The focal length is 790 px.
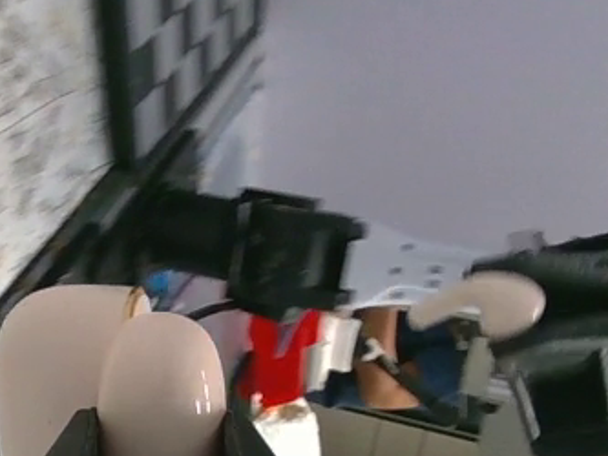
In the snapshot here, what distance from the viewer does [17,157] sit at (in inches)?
15.66

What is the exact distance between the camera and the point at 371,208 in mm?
915

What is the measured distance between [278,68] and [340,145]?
10.7 centimetres

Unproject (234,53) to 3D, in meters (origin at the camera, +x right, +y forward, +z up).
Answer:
(-0.062, 0.690, 0.147)

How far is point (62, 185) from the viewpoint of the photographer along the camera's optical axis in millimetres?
452

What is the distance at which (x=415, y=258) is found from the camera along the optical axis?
566 millimetres

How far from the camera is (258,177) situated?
92.3 centimetres

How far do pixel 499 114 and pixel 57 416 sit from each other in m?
0.729

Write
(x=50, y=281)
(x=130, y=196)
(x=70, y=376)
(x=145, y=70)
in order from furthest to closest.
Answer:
(x=130, y=196), (x=145, y=70), (x=50, y=281), (x=70, y=376)

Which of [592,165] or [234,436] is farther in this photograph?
[592,165]

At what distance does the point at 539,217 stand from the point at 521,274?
27.95 inches

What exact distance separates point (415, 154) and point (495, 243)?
0.138 m

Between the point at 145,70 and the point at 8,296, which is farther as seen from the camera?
the point at 145,70

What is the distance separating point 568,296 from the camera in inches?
7.84

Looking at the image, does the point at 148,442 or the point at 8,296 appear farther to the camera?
the point at 8,296

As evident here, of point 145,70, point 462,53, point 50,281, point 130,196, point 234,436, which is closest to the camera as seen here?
point 234,436

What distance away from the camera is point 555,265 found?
198mm

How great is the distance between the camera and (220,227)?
1.853 feet

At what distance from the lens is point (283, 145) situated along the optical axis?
894 millimetres

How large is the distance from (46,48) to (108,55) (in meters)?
0.066

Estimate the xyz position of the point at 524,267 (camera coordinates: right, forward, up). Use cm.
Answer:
(5.1, 19.5, -1.0)

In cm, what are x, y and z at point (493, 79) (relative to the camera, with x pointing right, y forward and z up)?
(17.5, 80.5, 13.8)

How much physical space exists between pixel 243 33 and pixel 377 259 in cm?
27.0
